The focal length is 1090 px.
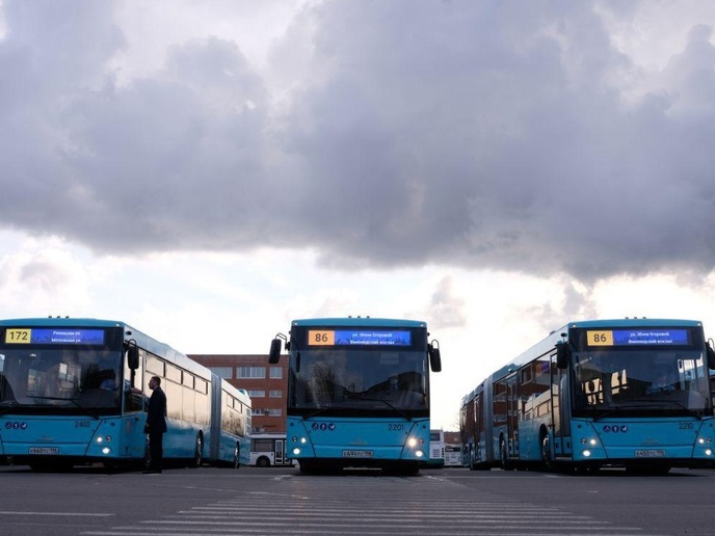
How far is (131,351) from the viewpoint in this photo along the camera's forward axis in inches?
873

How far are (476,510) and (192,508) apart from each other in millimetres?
2754

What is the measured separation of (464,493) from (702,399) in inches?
358

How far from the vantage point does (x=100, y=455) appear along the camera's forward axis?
21.4 m

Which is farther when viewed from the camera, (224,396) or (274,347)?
(224,396)

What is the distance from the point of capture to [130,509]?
404 inches

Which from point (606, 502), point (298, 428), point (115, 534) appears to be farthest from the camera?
point (298, 428)

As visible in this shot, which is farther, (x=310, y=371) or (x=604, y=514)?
(x=310, y=371)

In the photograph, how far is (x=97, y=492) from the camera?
1321cm

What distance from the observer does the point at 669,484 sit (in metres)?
17.4

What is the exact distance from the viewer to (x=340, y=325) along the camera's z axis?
22.3m

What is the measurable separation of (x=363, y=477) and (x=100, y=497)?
31.5ft

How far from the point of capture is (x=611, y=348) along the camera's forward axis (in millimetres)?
22018

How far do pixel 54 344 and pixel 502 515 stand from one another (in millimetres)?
14134

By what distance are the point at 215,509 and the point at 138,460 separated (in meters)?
14.1

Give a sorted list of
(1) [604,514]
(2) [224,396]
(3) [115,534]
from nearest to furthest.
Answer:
1. (3) [115,534]
2. (1) [604,514]
3. (2) [224,396]

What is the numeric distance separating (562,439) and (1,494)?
13.0m

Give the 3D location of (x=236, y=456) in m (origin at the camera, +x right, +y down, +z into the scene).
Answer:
(-4.37, 6.82, 39.59)

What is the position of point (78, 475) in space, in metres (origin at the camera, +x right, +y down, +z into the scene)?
(-5.20, 3.87, 20.45)

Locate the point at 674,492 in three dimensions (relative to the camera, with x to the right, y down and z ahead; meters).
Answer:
(4.24, 3.01, 14.61)

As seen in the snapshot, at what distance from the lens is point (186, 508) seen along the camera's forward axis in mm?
10572

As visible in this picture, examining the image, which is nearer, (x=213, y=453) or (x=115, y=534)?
(x=115, y=534)

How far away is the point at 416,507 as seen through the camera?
11106mm
